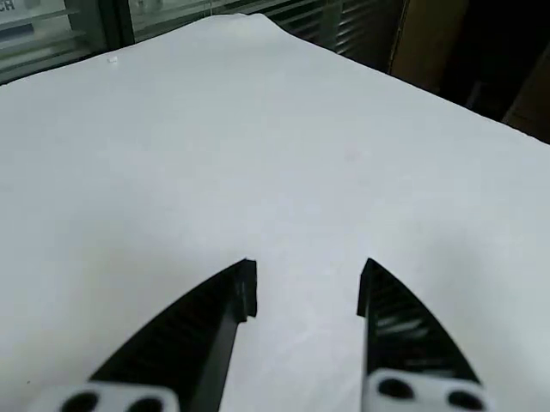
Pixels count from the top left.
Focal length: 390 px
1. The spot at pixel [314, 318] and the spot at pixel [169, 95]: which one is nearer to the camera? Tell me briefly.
It looks like the spot at pixel [314, 318] is nearer.
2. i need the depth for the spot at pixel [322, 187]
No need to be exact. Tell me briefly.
The depth is 0.31 m.
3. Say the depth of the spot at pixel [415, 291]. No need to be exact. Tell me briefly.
Its depth is about 0.25 m.
